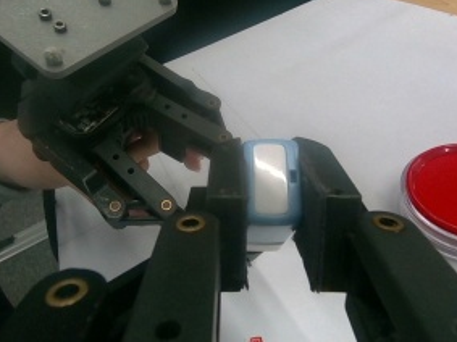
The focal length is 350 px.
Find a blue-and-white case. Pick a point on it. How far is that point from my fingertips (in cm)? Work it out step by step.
Where the fingertips would meet: pixel (264, 168), depth: about 11.2 cm
Blue-and-white case: pixel (270, 189), depth: about 8.9 cm
Ahead = object depth - fingertip depth = 8.9 - 11.2 = -2.3 cm
Right of the fingertips: about 0.0 cm
Down from the fingertips: about 0.4 cm
Straight-line distance = sqrt(ahead^2 + right^2 + down^2) = sqrt((-2.3)^2 + 0.0^2 + 0.4^2) = 2.3 cm
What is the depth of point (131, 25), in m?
0.127
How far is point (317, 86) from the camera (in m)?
0.377
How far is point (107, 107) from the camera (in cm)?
16.2
